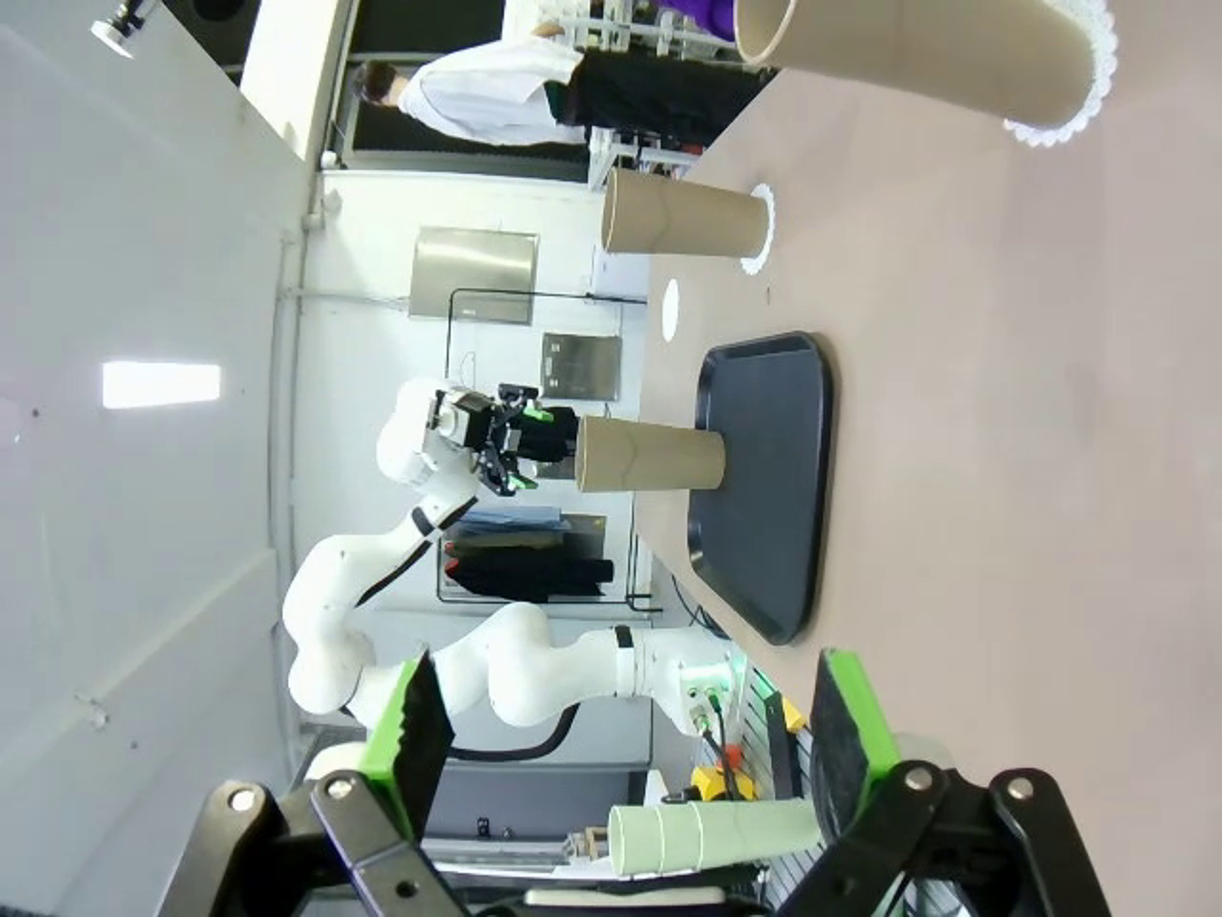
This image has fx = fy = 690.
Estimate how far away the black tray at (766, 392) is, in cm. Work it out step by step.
Actual span: about 26.1 cm
Opposite edges: (749, 621), (770, 340)
Apparent span = sqrt((770 - 749)^2 + (621 - 340)^2) = 282 px
Depth = focal length * actual span / apparent span = 690 * 26.1 / 282 = 63.9 cm
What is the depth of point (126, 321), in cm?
218.5
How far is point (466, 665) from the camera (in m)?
1.03
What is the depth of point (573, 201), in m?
4.36
